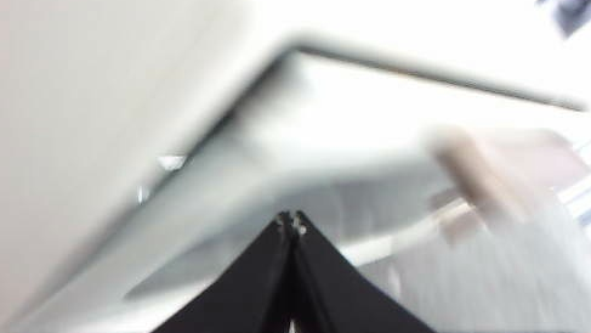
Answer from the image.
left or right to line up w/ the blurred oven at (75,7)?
left
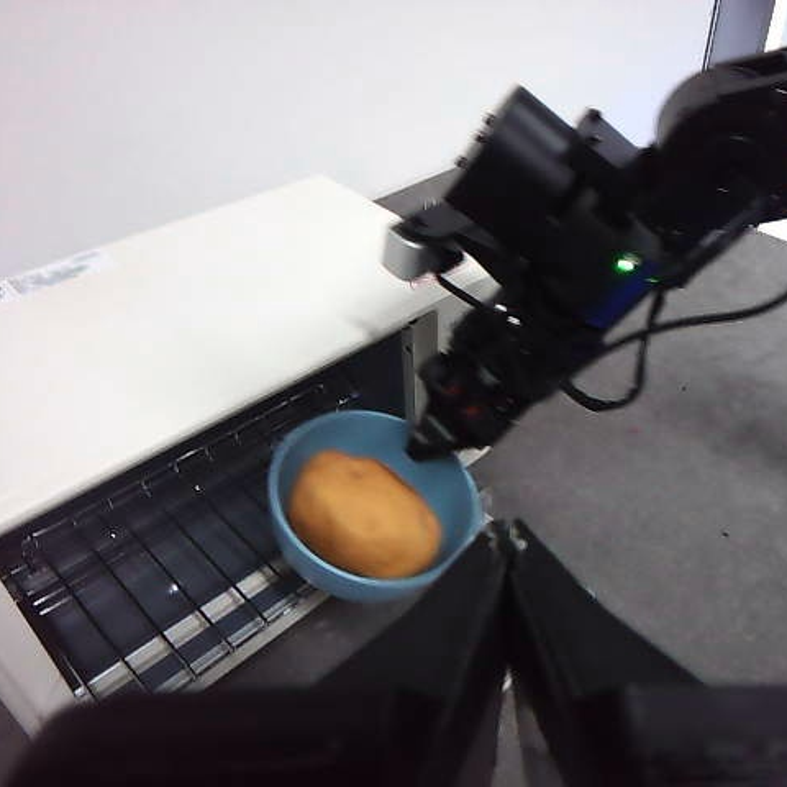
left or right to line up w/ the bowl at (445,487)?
left
